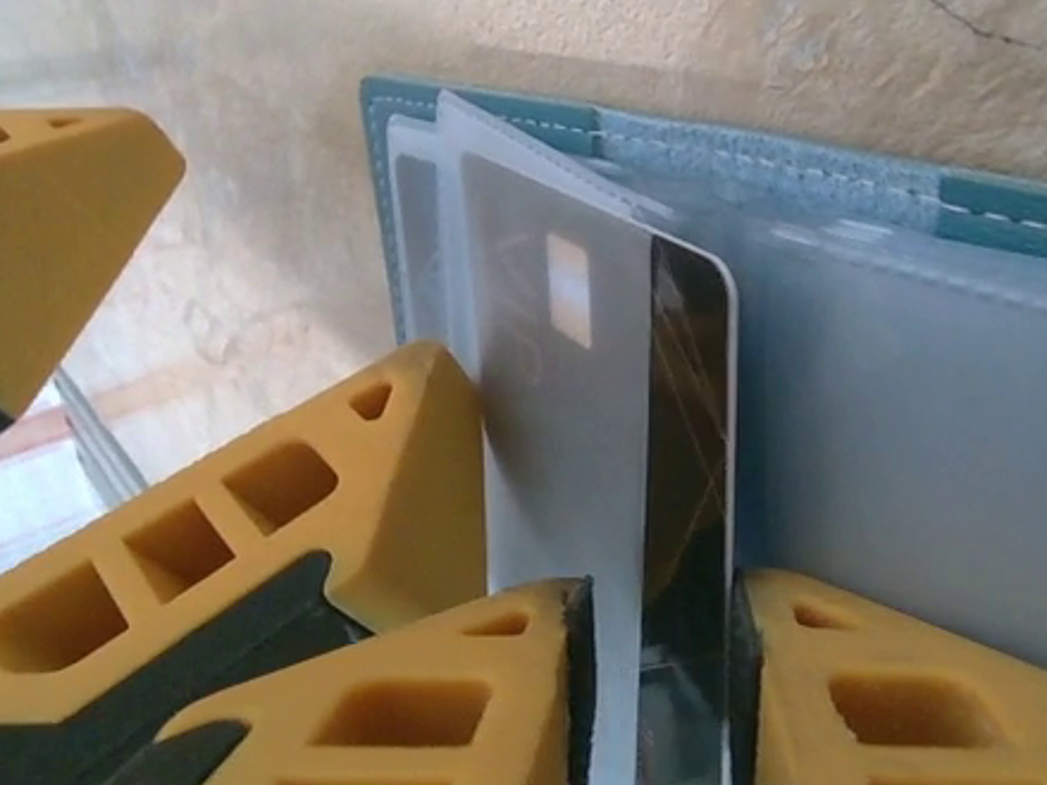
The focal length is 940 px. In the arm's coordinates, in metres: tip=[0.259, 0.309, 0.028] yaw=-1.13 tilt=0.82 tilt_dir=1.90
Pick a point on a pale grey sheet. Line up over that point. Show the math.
Pale grey sheet: at (556, 330)
Where the gripper would land: (678, 605)
Offset right in the picture ≈ -0.025 m
Offset up in the picture ≈ 0.020 m
Picture right, in the arm's axes = (cos(yaw), sin(yaw)) = (cos(-1.13), sin(-1.13)) = (0.427, -0.904)
Picture up, in the arm's axes = (-sin(yaw), cos(yaw)) = (0.904, 0.427)
Move = offset right · picture right + offset up · picture up = -0.025 · (0.427, -0.904) + 0.020 · (0.904, 0.427) = (0.007, 0.031) m
Goal = tip + move = (0.259, 0.309) + (0.007, 0.031) = (0.266, 0.340) m
Distance to move = √(0.007² + 0.031²) = 0.032 m
Lined up already (within 0.02 m)? 0.032 ≥ 0.02, so no
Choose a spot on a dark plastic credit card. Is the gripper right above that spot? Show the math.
Dark plastic credit card: at (692, 402)
Where the gripper would land: (678, 605)
Offset right in the picture ≈ -0.001 m
Offset up in the picture ≈ 0.022 m
Picture right, in the arm's axes = (cos(yaw), sin(yaw)) = (cos(-1.13), sin(-1.13)) = (0.427, -0.904)
Picture up, in the arm's axes = (-sin(yaw), cos(yaw)) = (0.904, 0.427)
Move = offset right · picture right + offset up · picture up = -0.001 · (0.427, -0.904) + 0.022 · (0.904, 0.427) = (0.019, 0.010) m
Goal = tip + move = (0.259, 0.309) + (0.019, 0.010) = (0.278, 0.319) m
Distance to move = √(0.019² + 0.010²) = 0.021 m
Lined up (within 0.02 m)? 0.021 ≥ 0.02, so no
